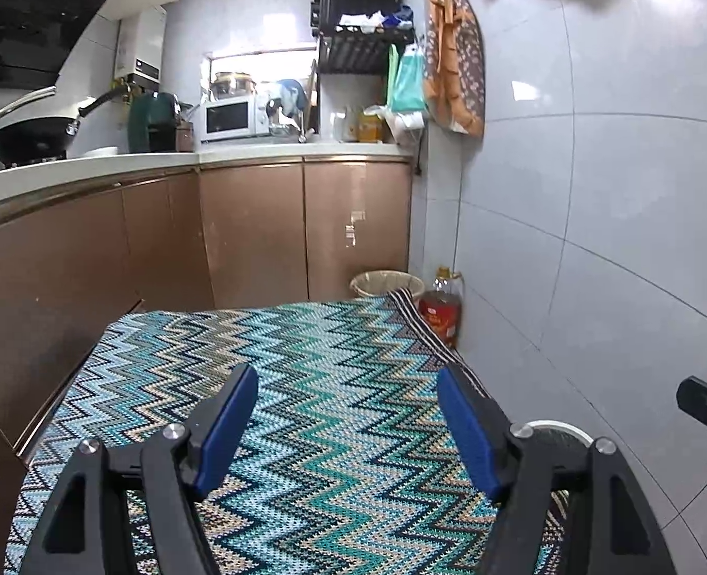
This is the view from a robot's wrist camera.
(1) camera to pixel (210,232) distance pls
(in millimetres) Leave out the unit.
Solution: 1262
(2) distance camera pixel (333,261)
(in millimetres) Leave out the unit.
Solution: 1391
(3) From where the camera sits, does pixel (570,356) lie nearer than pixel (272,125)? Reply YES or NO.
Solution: YES
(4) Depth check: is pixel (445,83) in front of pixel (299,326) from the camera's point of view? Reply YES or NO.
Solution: NO
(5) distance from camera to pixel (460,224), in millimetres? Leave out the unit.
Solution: 1184
